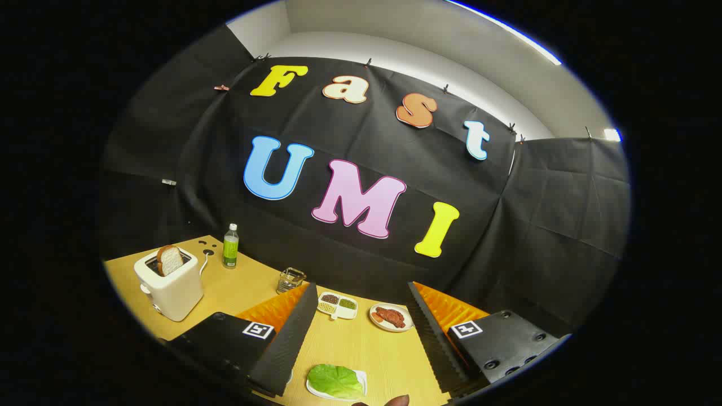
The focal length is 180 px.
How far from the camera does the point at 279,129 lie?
2.388ft

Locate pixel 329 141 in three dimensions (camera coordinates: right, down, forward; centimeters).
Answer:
(-16.4, -35.1, 75.4)

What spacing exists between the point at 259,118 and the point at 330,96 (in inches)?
15.08

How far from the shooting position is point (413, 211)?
2.647 feet

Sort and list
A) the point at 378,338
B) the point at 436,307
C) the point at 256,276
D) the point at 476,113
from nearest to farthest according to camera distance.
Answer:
the point at 436,307
the point at 378,338
the point at 256,276
the point at 476,113

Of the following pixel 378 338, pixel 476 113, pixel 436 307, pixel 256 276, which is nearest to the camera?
pixel 436 307

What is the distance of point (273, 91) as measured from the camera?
70.6 cm

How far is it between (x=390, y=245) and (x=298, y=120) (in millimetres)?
791

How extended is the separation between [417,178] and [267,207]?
2.269 ft

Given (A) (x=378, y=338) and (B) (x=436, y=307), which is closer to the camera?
(B) (x=436, y=307)

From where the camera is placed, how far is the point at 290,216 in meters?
0.758

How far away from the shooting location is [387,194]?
790 millimetres

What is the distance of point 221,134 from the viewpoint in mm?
690

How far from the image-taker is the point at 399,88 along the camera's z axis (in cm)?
76.3

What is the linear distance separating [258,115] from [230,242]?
0.713 metres

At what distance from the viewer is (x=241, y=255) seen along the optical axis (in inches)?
27.80

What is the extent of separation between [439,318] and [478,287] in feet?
3.373

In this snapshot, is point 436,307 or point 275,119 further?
point 275,119

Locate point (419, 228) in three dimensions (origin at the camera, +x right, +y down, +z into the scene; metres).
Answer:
(0.242, 0.092, 0.815)

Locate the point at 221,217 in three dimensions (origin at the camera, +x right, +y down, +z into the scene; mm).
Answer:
(-726, 40, 723)

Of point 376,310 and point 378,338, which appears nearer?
point 378,338

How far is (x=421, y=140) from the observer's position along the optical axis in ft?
2.595

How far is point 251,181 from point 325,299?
0.669 m
